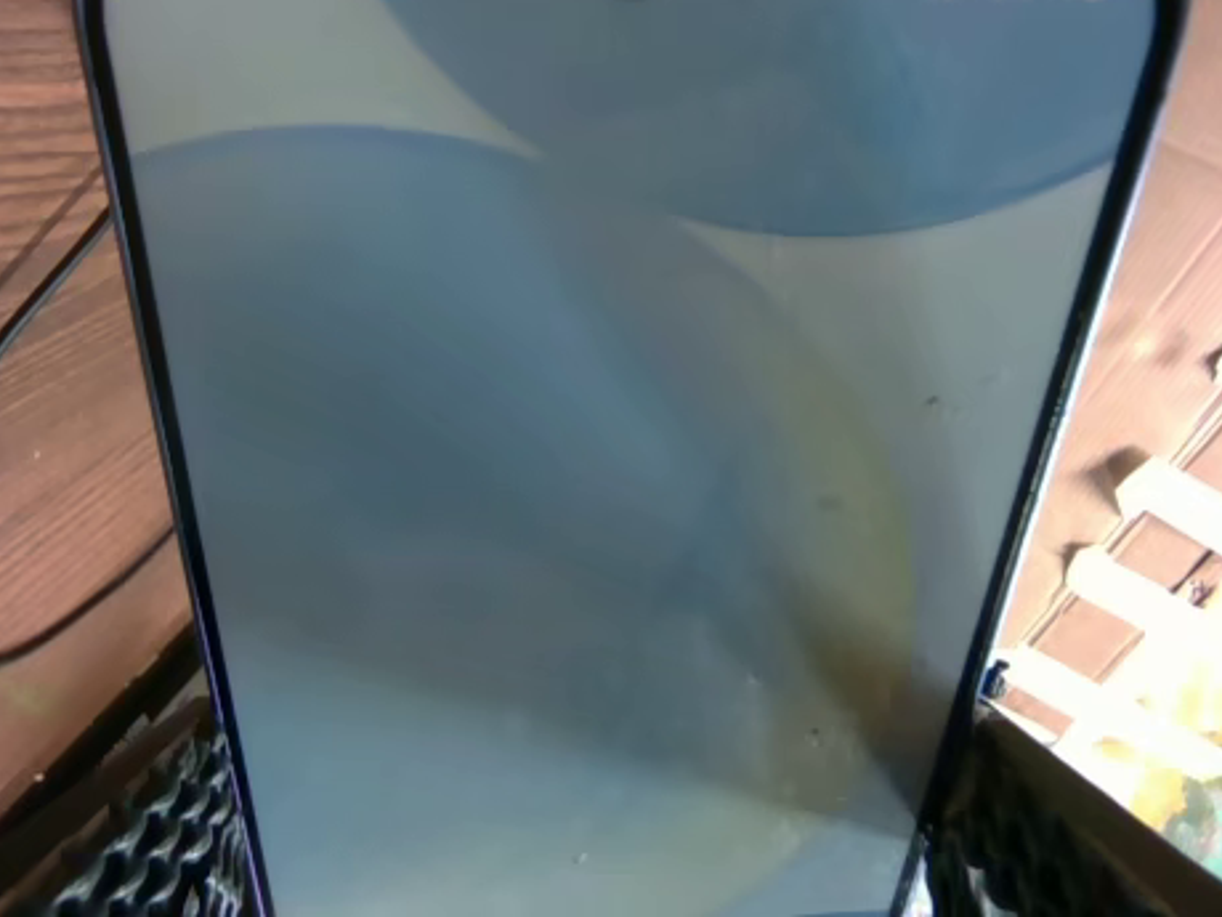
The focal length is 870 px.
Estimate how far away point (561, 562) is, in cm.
7.9
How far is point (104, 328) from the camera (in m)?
0.33
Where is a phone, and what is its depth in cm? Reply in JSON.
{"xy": [622, 240], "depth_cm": 6.6}
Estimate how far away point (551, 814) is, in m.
0.09
